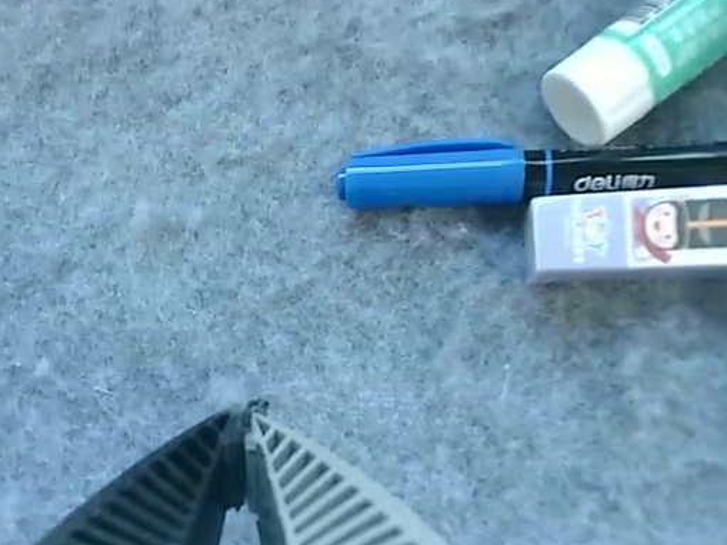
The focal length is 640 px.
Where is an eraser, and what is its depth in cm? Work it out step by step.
Position in the image: (646, 234)
Edge pixels: (626, 193), (630, 277)
Size in pixels = √((630 - 626)² + (277 - 193)²) = 84 px
True size ≈ 1.7 cm
Distance from the camera = focal length × true size / size in pixels = 640 × 1.7 / 84 = 13.0 cm
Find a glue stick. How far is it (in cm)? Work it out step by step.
Position in the image: (659, 49)
Edge pixels: (620, 20), (673, 92)
Size in pixels = √((673 - 620)² + (92 - 20)²) = 89 px
True size ≈ 1.9 cm
Distance from the camera = focal length × true size / size in pixels = 640 × 1.9 / 89 = 13.7 cm
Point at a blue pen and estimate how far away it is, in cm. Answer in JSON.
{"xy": [439, 171], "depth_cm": 14.4}
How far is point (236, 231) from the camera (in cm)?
16.6
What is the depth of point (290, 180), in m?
0.164
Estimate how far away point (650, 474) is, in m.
0.133
